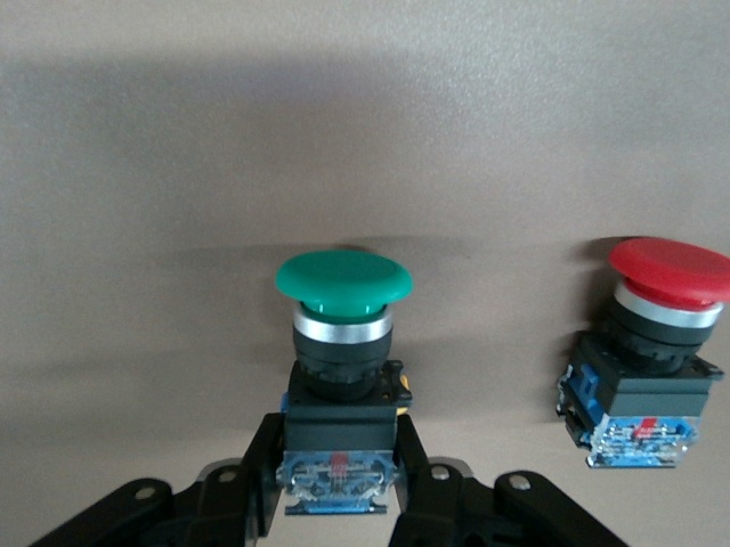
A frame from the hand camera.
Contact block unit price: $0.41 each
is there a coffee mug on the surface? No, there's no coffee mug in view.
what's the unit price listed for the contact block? $0.41 each
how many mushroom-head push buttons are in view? There are two push buttons in view.
What's the camera's distance to the green-capped button at <343, 343>? Reply in plain English. It's roughly 11.8 cm from the lens.
Estimate depth: the red-capped button at <660, 343>. Reply in plain English. About 13.4 cm from the camera.
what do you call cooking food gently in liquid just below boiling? Simmering
Using depth, how far is the red-capped button at <660, 343> from the green-capped button at <343, 343>? Reply in plain English. That's roughly 9.8 cm.
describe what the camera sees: Black gripper fingers sit on either side of a green mushroom-head push button, with a red one lying to the right on a plain greyish-beige surface.
Of the two, the spot at pixel <186, 135> and the spot at pixel <194, 435>, which is closest to the camera? Reply in plain English. The spot at pixel <186, 135>.
